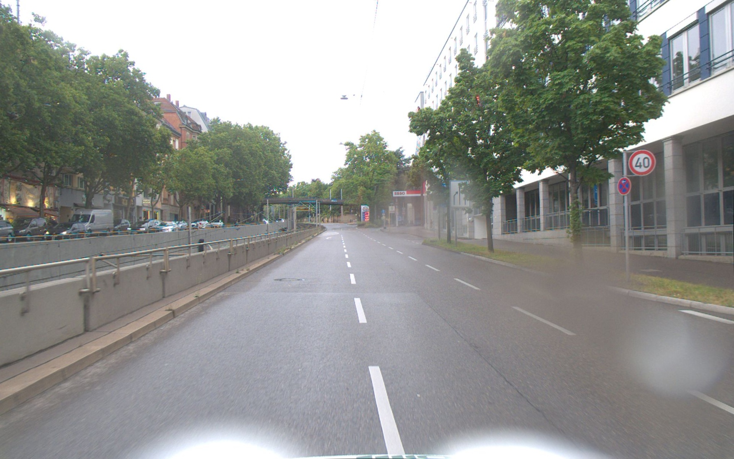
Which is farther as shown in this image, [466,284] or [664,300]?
[466,284]

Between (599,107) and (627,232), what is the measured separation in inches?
491

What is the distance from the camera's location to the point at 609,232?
29442mm

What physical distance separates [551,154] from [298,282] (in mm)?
8419

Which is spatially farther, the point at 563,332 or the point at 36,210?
the point at 36,210

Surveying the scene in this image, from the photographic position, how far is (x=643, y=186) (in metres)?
29.8

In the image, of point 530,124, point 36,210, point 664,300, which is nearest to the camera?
point 664,300

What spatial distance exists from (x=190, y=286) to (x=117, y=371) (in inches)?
270

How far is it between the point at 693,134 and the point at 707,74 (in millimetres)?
3058

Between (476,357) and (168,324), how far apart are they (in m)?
4.78

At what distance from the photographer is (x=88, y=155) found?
183 feet

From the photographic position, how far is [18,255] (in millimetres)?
23650

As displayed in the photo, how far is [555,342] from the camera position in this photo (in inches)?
327

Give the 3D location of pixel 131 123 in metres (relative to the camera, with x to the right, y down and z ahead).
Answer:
(-23.95, -9.61, 61.14)

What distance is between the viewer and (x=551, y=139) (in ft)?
64.8

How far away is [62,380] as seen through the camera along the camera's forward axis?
5.89 meters

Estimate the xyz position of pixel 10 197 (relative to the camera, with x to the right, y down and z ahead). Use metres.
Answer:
(-35.74, -2.62, 60.85)

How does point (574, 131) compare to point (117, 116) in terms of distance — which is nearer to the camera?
point (574, 131)

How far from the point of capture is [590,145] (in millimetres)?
19015

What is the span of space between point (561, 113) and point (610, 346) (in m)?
11.3

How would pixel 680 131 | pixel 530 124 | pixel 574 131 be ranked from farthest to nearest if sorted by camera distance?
1. pixel 680 131
2. pixel 530 124
3. pixel 574 131

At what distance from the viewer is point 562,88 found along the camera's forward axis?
56.7ft

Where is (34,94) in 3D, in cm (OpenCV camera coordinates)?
(-2504, -928, 4572)
